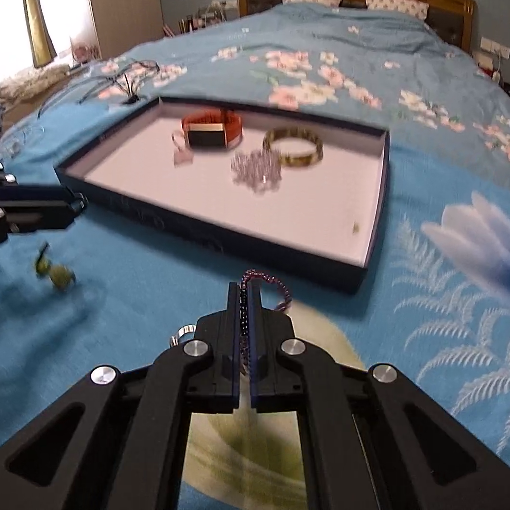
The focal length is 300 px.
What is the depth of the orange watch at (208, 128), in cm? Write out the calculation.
Actual span ~ 6.4 cm
Opposite edges: (182, 129), (242, 128)
Span in the image = sqrt((242 - 182)**2 + (129 - 128)**2) = 60 px
Depth = focal length * actual span / span in the image = 300 * 6.4 / 60 = 32.0 cm
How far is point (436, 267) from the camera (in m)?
0.181
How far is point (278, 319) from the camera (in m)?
0.097
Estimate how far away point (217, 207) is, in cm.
24.3
